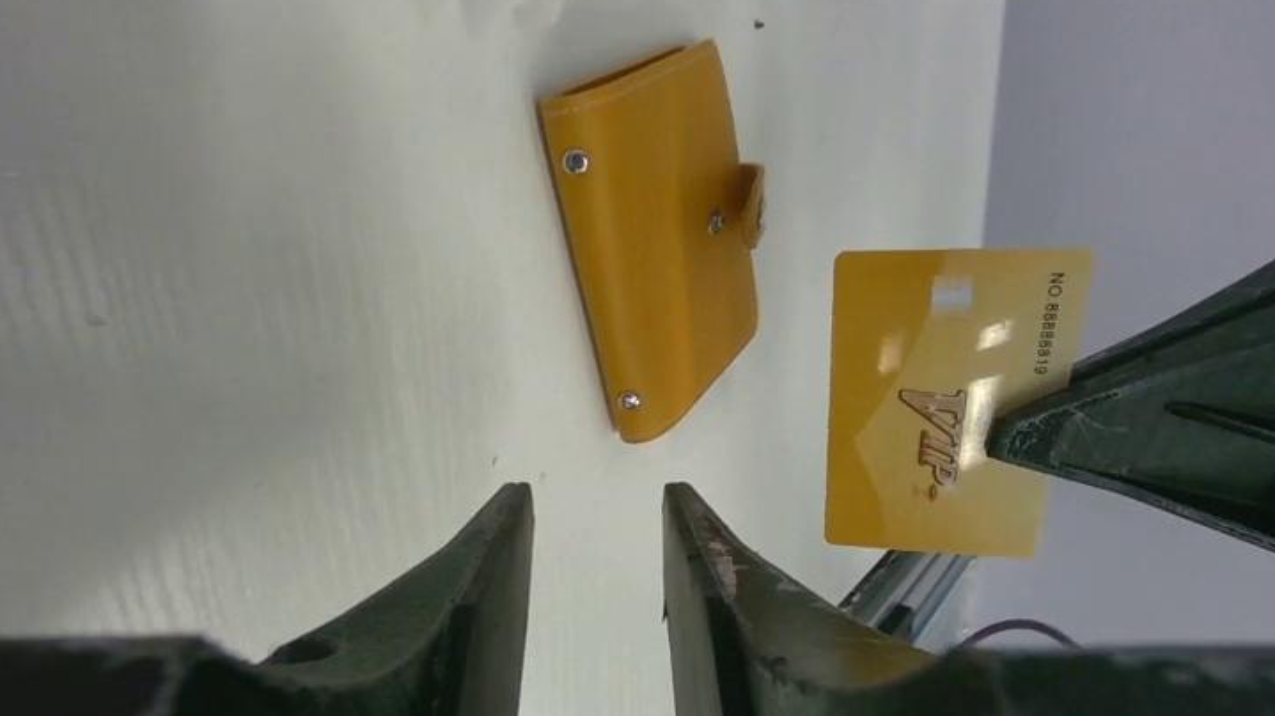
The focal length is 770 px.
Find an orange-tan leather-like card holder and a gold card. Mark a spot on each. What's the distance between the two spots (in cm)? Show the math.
Orange-tan leather-like card holder: at (658, 192), depth ≈ 22.1 cm
Gold card: at (956, 319), depth ≈ 17.5 cm
Offset in the image plane ≈ 7.7 cm
Depth offset = 22.1 - 17.5 = 4.6 cm
Total distance = √(offset in the image plane² + depth offset²) = √(7.7² + 4.6²) = 9.0 cm
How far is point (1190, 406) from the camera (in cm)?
16.5
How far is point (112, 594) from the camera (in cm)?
13.7
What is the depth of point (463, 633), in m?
0.078
